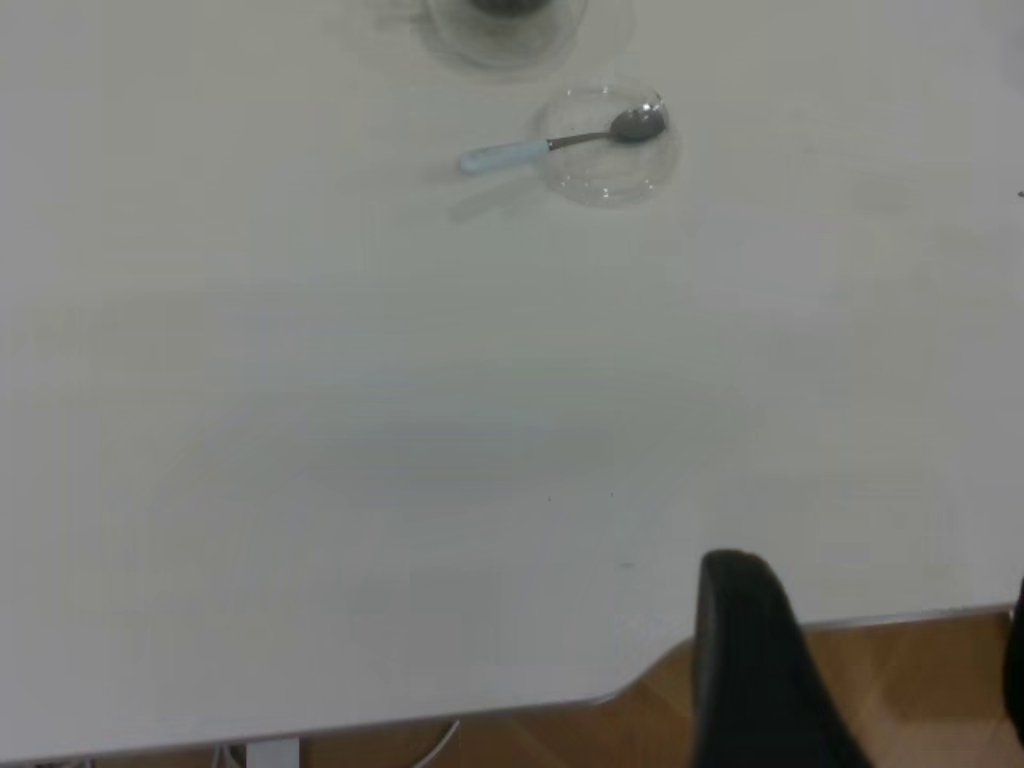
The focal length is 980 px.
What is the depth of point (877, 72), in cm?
61.9
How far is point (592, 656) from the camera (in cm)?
46.1
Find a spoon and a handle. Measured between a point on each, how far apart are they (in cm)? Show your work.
Spoon: at (642, 124), depth ≈ 58.6 cm
Handle: at (492, 159), depth ≈ 57.3 cm
Difference in the image plane ≈ 9.2 cm
Depth difference = 58.6 − 57.3 = 1.3 cm
Total distance = √(difference in the image plane² + depth difference²) = √(9.2² + 1.3²) = 9.3 cm
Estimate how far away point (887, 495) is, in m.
0.501
